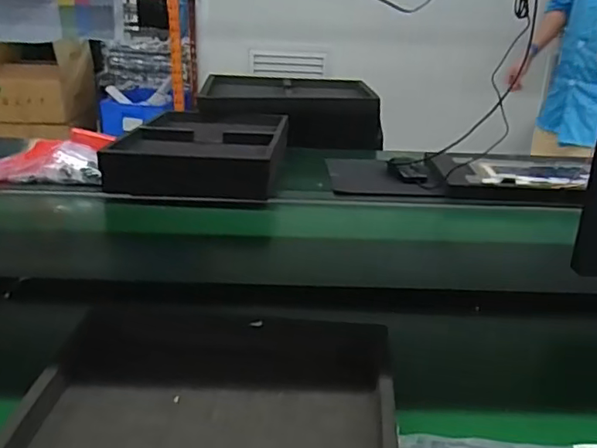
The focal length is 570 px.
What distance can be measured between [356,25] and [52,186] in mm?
2102

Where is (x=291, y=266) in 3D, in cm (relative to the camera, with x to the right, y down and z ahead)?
(-1.4, 7.9, 105.9)

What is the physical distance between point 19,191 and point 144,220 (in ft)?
0.78

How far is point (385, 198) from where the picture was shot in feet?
3.37

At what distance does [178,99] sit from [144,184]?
1.97 metres

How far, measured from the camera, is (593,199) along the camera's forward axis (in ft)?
2.10

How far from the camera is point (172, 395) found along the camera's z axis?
497 mm

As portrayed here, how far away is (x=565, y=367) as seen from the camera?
0.83m

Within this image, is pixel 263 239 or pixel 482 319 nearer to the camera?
pixel 482 319

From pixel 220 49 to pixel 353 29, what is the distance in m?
0.67

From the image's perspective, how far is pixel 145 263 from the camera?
41.66 inches

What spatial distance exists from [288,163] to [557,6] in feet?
4.74

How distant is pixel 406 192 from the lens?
104.2 centimetres

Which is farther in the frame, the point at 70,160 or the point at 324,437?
the point at 70,160

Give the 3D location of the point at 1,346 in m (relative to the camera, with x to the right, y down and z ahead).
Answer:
(-0.606, 0.250, 1.158)

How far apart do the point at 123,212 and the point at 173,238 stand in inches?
3.96

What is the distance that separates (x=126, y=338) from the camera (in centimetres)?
58.8

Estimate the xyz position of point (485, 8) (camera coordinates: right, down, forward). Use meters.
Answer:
(0.851, -0.981, 2.586)

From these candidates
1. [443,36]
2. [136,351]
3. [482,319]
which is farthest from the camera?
[443,36]

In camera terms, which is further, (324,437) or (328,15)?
(328,15)

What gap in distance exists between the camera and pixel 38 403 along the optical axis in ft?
1.53

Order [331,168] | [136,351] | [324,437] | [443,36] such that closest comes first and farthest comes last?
[324,437]
[136,351]
[331,168]
[443,36]

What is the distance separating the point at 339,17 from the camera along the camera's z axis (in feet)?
9.11
